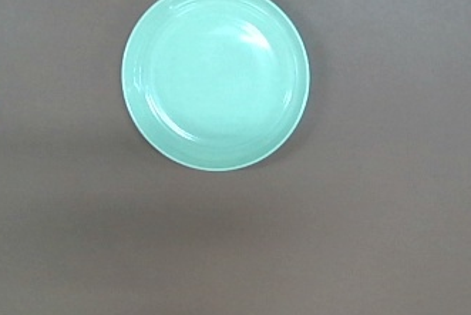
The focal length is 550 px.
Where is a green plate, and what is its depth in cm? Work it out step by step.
Position in the image: (215, 62)
Edge pixels: (123, 76), (309, 76)
Size in the image = 309 − 123 = 186 px
Actual size ≈ 19.7 cm
Depth = focal length × actual size / size in the image = 550 × 19.7 / 186 = 58.3 cm
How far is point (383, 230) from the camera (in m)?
0.628
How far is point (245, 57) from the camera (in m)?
0.600
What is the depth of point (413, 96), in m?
0.604
